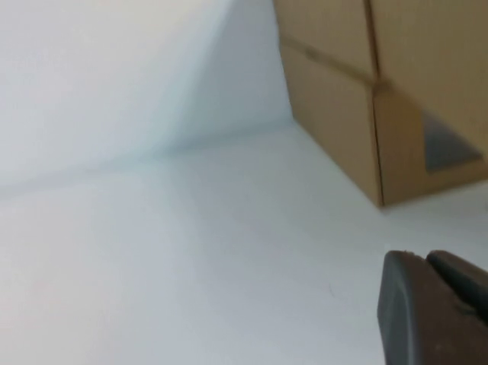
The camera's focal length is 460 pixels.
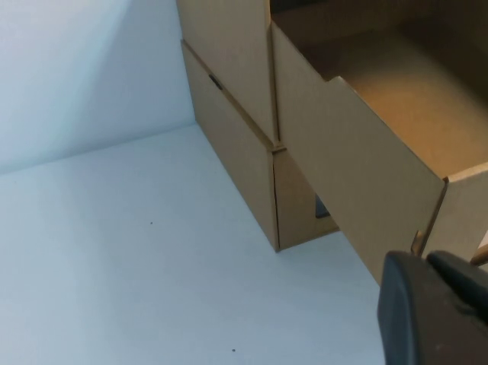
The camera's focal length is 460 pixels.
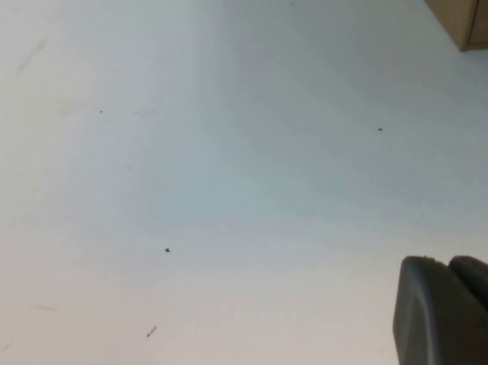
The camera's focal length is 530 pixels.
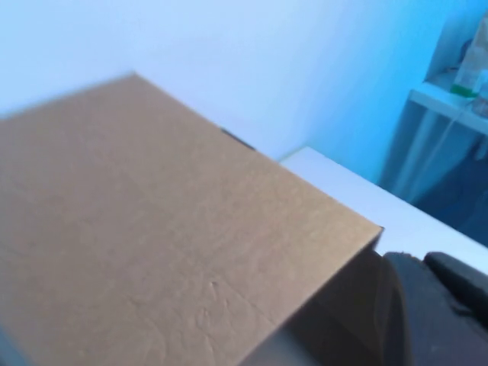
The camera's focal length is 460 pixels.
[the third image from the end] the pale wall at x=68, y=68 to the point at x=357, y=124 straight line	511 millimetres
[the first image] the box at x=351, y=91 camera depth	461 millimetres
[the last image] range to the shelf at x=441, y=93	1246 millimetres
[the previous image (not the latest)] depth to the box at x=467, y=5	406 millimetres
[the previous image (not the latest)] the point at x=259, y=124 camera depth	377 millimetres
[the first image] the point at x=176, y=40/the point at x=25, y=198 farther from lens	The point at x=25, y=198
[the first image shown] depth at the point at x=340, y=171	595 millimetres
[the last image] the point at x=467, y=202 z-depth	1869 millimetres
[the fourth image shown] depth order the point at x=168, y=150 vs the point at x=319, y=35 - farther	The point at x=319, y=35
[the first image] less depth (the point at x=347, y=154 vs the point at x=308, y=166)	The point at x=347, y=154
